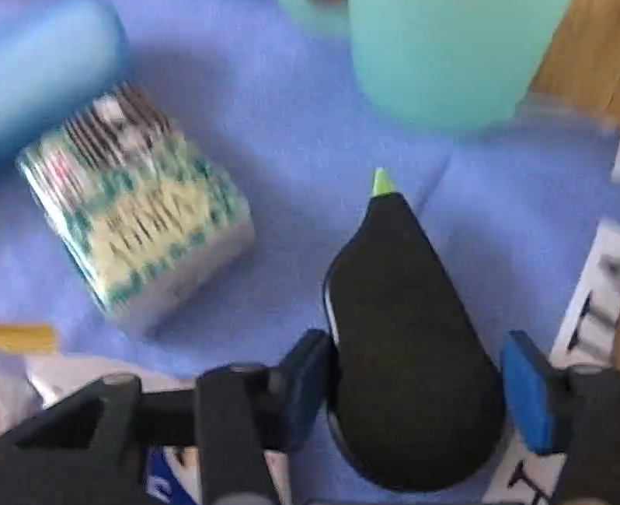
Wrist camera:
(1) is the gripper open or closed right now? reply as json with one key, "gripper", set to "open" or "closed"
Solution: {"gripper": "open"}
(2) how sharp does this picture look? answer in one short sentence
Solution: it's fairly blurry, so the small print is hard to read.
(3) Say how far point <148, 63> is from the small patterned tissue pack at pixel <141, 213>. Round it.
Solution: About 3 inches
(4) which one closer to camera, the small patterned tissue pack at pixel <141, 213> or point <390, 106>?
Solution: The small patterned tissue pack at pixel <141, 213>
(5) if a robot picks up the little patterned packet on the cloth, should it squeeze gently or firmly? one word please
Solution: gently
